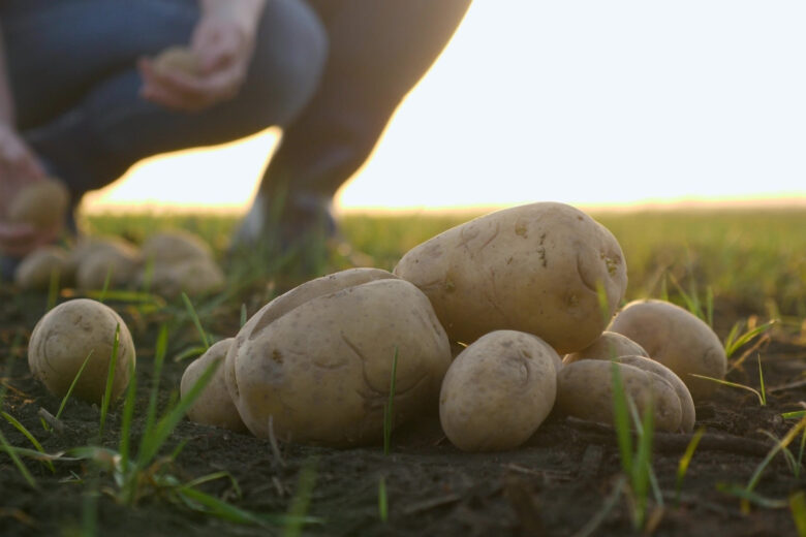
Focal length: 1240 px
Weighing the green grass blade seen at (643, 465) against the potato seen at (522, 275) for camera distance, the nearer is the green grass blade.
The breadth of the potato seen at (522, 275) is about 6.4 centimetres.
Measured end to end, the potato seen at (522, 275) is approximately 11.9 centimetres.
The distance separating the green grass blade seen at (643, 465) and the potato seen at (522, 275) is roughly 15.4 centimetres.
